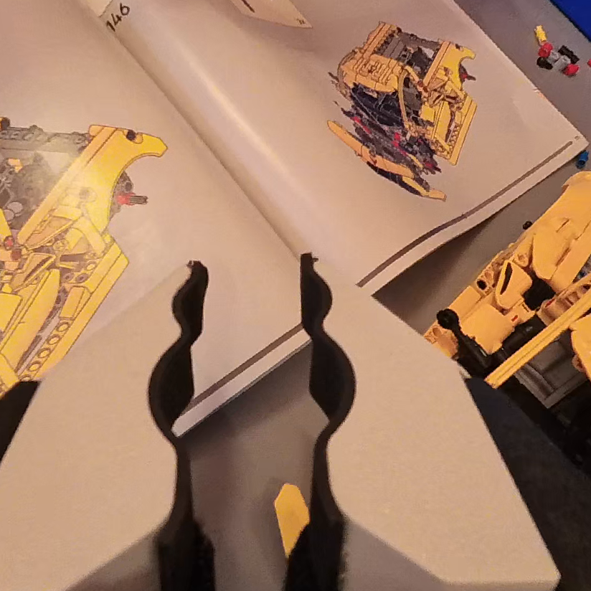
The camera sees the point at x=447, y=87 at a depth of 360 millimeters.
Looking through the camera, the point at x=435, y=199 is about 284 millimeters away.
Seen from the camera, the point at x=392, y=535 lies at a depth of 69 millimeters.
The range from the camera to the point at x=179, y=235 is 206 millimeters.
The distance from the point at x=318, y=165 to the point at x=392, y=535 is 192 millimeters.
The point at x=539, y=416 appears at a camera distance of 214 millimeters.
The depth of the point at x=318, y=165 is 242 millimeters.
